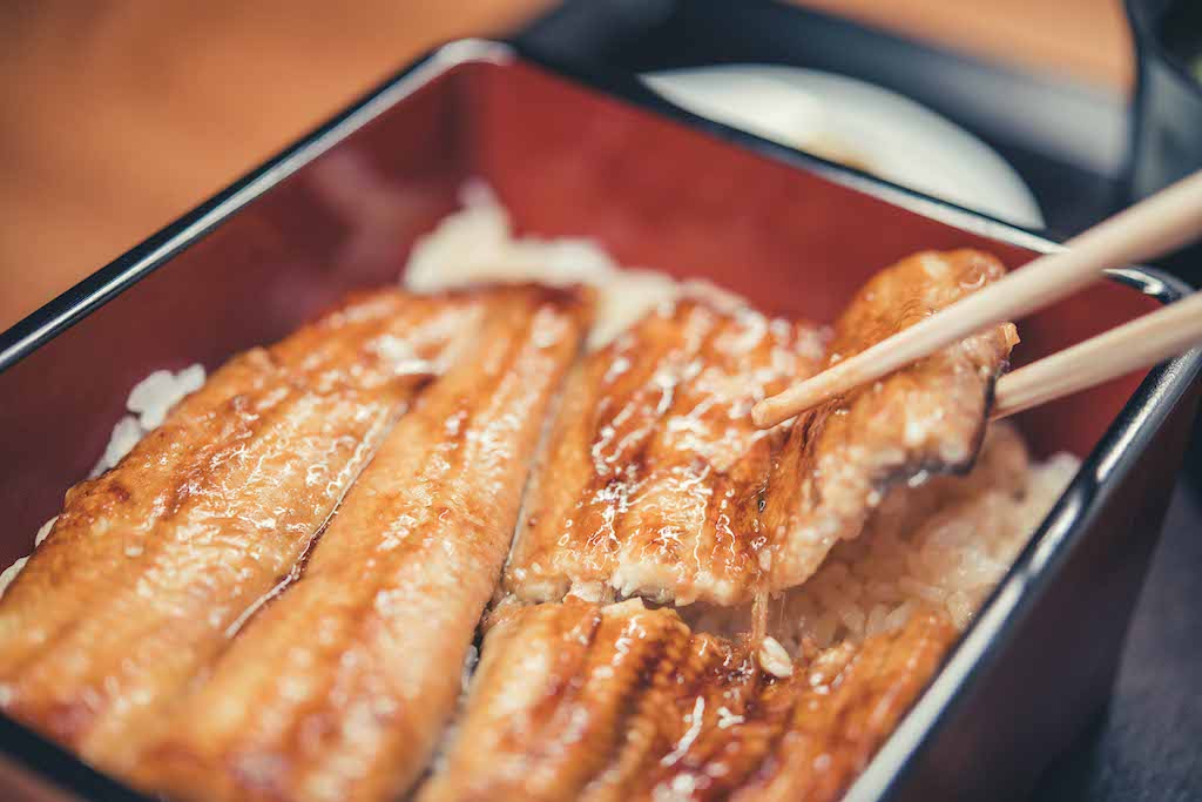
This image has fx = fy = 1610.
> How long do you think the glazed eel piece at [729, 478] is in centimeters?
About 8.3 centimetres.
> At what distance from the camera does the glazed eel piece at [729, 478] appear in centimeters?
About 24.5 centimetres.
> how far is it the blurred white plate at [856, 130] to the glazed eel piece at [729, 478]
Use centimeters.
About 11.4 centimetres.
